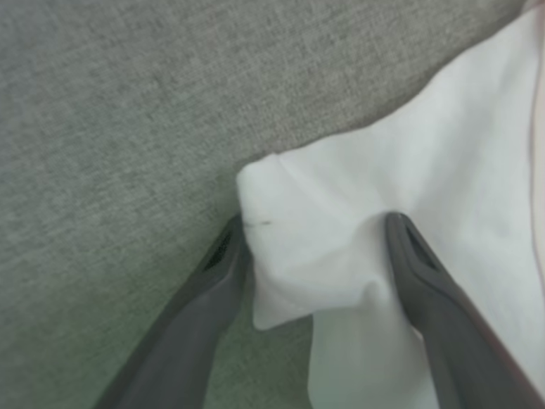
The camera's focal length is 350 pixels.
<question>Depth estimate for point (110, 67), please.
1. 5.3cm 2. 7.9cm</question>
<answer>2</answer>
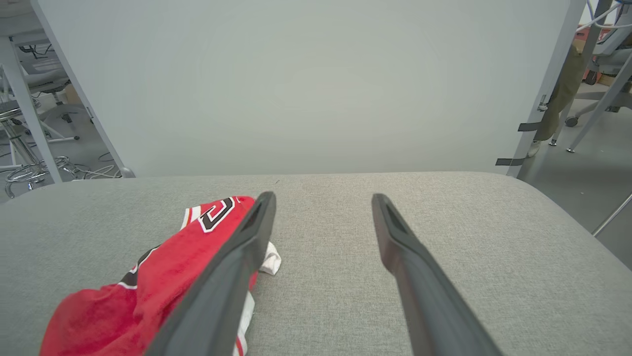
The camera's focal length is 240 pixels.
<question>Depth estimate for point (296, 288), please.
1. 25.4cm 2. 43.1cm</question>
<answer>1</answer>
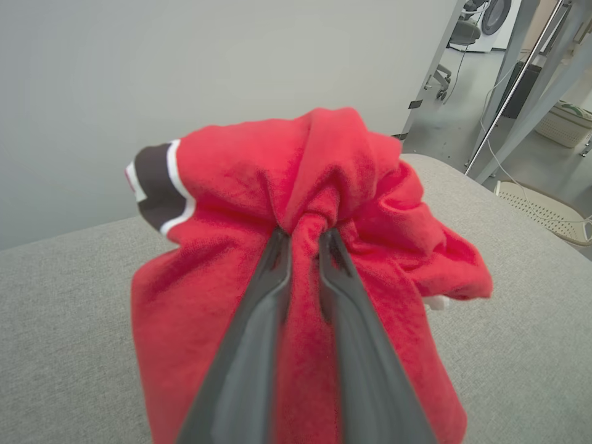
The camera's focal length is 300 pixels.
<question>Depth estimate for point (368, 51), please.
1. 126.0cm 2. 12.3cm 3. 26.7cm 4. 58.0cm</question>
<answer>4</answer>
